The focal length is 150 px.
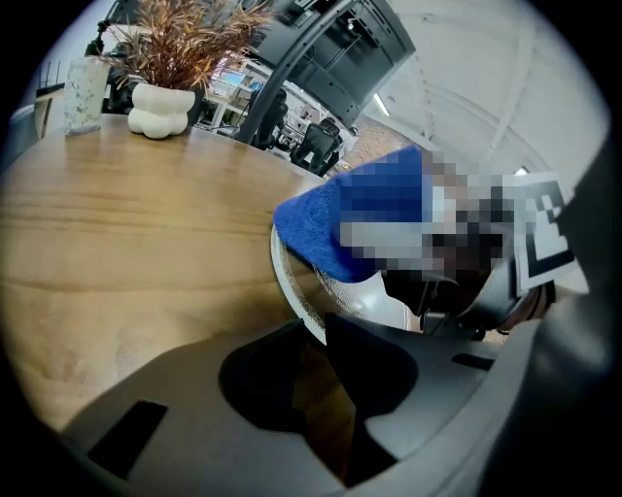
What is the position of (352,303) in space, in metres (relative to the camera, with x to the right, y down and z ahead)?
(0.045, 0.063, 0.157)

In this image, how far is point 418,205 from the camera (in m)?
0.09

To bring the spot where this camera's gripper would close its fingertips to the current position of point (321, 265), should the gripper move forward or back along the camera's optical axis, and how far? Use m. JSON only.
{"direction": "forward", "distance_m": 0.035}

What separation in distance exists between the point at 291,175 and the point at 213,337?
348 mm

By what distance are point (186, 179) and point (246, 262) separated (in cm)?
13.1

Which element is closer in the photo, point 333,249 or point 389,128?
point 333,249

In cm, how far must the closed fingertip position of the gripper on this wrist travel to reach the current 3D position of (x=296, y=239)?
7.3

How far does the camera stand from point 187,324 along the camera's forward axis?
0.07 metres

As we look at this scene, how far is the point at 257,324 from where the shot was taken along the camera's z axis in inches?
3.57

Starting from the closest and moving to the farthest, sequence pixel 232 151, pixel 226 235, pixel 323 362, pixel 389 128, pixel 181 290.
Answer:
pixel 181 290
pixel 323 362
pixel 226 235
pixel 232 151
pixel 389 128

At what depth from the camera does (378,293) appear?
20.1 centimetres

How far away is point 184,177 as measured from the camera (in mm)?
130

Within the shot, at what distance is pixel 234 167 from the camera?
206 mm

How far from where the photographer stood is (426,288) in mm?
128

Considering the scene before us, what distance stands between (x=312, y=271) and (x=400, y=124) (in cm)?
503.0

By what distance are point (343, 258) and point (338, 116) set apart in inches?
29.32

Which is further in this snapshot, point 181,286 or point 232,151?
point 232,151

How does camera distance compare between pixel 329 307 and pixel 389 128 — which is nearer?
pixel 329 307

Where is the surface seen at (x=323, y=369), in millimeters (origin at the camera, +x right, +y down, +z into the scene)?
(8, 92, 93)

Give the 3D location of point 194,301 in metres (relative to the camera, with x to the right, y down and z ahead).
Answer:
(-0.075, 0.034, 0.076)

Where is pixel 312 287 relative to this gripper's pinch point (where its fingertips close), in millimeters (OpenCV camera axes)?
(-8, -14, 30)

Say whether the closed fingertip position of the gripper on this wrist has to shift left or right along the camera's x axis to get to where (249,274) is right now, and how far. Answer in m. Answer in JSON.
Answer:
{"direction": "left", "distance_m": 0.059}

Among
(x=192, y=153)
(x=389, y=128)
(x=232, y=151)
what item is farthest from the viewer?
(x=389, y=128)

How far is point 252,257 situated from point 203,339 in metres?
0.07

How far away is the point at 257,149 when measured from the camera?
0.33m

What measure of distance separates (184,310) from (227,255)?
54 millimetres

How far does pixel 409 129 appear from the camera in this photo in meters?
2.84
